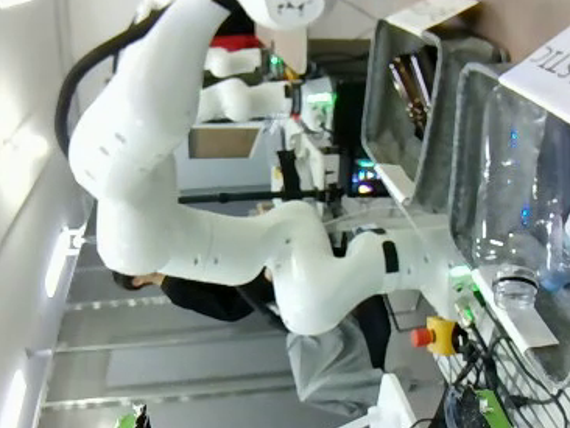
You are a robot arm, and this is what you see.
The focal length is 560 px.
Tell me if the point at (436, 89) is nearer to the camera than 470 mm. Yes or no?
no

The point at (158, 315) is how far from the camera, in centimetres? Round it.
Maybe 449 cm.

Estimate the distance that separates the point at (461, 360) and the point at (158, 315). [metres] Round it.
3.73 m

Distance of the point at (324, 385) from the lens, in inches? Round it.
The point at (324, 385) sits about 111 in away.

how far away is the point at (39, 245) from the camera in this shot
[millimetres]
Depth: 4012 mm.

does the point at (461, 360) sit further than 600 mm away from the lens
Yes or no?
yes

